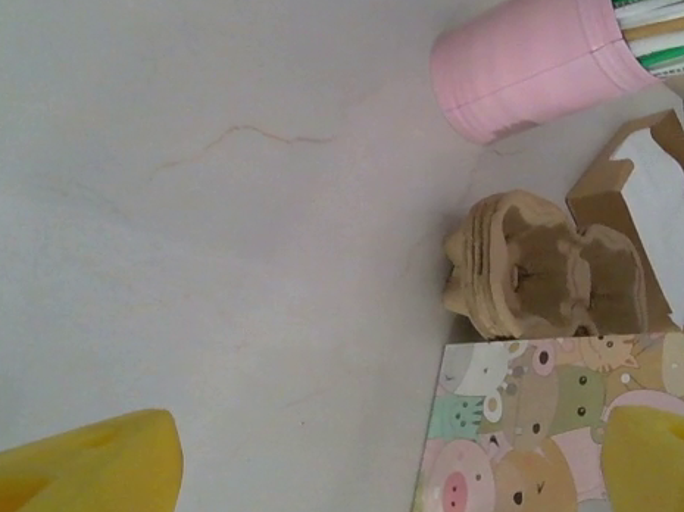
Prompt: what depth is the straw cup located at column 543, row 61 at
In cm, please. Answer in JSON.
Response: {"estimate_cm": 38.8}

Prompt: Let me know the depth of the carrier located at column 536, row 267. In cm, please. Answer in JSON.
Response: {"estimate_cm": 42.9}

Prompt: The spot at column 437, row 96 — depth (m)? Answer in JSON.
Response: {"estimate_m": 0.463}

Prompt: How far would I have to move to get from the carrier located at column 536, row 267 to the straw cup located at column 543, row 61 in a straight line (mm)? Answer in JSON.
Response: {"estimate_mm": 150}

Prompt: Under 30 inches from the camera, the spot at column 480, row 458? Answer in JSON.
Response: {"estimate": true}

